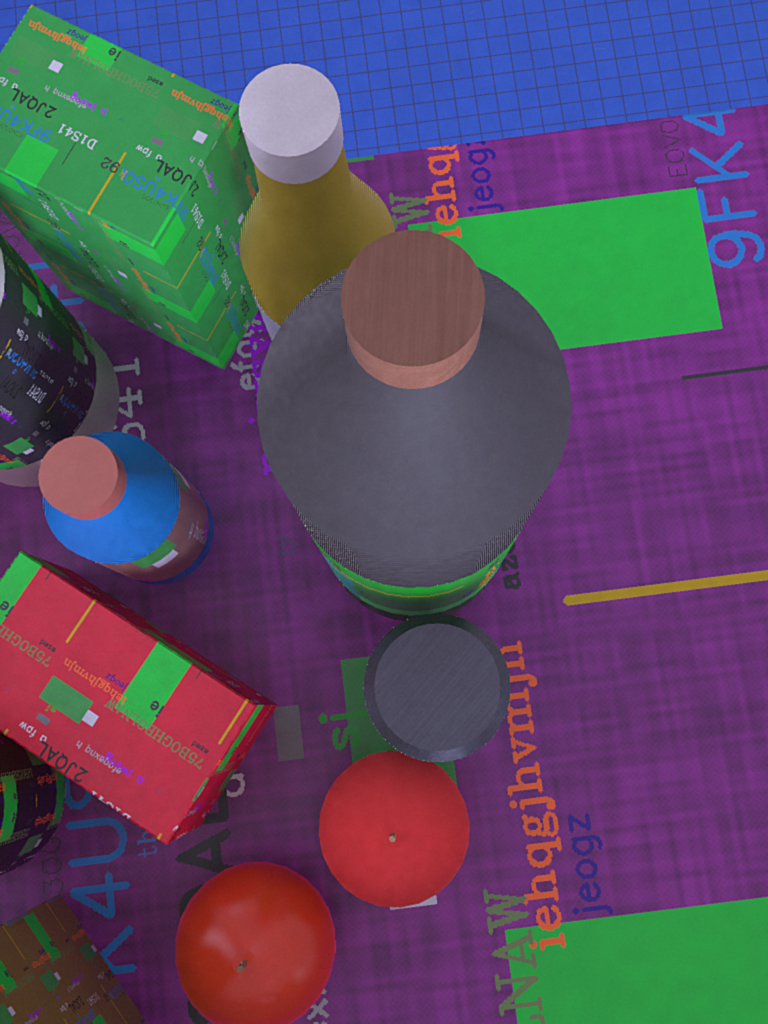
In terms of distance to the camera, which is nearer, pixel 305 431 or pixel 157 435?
pixel 305 431

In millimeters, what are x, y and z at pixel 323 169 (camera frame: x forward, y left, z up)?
(330, 19, 105)

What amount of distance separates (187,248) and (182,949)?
28.9 cm

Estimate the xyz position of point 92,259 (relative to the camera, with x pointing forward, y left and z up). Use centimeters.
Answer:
(46.6, 12.6, 11.0)

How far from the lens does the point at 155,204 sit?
1.315 ft

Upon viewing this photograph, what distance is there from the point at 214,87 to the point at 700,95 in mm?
616

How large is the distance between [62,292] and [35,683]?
215 mm

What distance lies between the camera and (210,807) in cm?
50.2

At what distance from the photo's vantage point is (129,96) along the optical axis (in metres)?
0.409

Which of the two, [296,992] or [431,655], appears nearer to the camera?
[431,655]

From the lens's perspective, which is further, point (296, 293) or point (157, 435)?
point (157, 435)

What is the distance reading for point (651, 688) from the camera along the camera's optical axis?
0.513m

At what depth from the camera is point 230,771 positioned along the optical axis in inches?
19.43

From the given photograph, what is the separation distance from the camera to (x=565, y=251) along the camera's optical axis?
553mm

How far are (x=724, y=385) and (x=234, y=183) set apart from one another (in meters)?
0.261

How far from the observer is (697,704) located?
0.511 meters

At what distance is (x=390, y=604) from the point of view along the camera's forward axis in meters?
0.441
